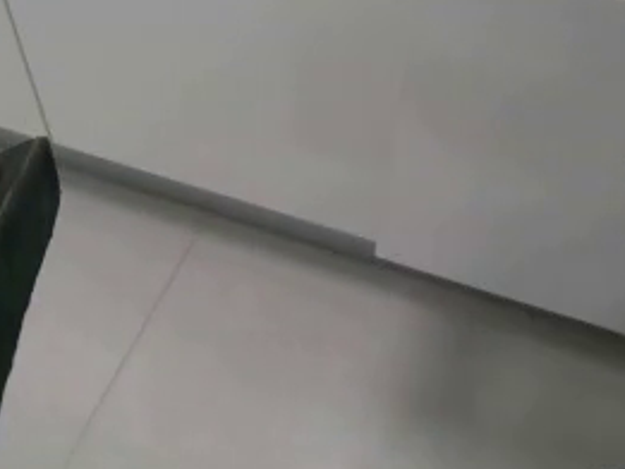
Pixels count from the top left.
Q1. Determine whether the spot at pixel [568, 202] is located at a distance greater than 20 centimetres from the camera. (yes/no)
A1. Yes.

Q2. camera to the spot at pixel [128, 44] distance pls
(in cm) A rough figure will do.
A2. The spot at pixel [128, 44] sits about 63 centimetres away.

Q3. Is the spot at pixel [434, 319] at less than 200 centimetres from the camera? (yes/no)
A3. Yes.

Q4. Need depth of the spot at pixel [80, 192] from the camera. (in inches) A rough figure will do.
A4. Close to 34 inches.

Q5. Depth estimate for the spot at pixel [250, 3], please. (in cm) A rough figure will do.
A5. Roughly 56 centimetres.

